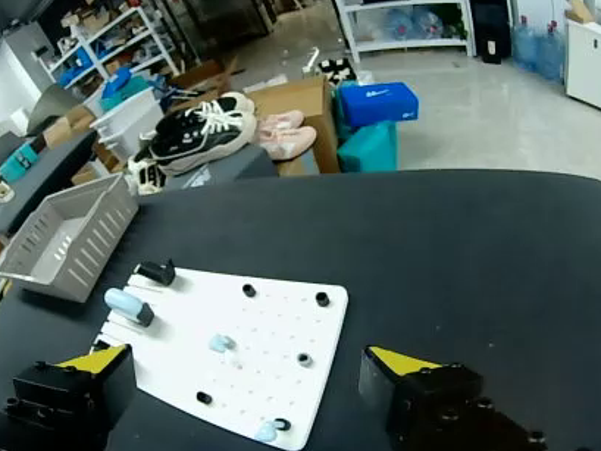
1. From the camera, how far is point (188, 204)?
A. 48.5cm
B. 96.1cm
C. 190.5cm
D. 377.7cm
A
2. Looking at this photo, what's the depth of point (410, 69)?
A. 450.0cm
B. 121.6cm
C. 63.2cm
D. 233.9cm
D
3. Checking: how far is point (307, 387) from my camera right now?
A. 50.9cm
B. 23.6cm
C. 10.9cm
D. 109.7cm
B
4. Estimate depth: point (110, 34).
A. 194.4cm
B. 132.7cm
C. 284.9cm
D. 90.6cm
C
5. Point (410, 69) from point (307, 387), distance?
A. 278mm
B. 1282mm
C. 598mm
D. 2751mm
D
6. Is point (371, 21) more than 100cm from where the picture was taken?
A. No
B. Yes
B
